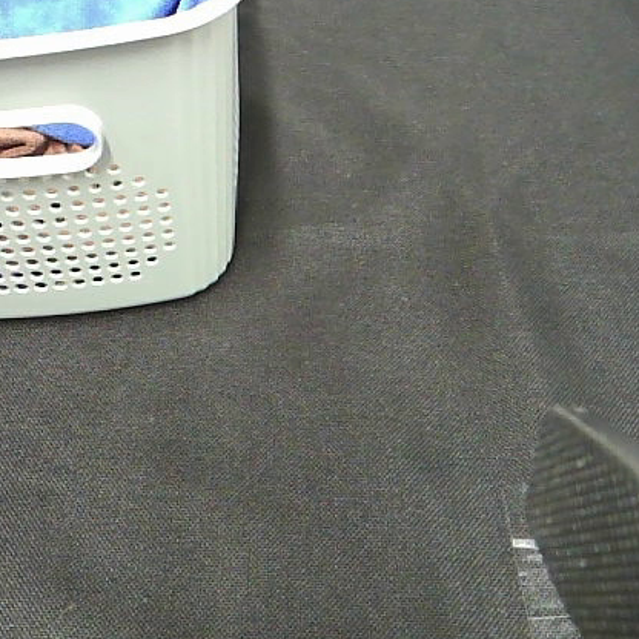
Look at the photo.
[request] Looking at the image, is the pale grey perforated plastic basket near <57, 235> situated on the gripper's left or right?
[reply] Left, that's it.
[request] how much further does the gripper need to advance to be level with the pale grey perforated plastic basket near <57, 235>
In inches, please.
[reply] 10.2 inches forward.
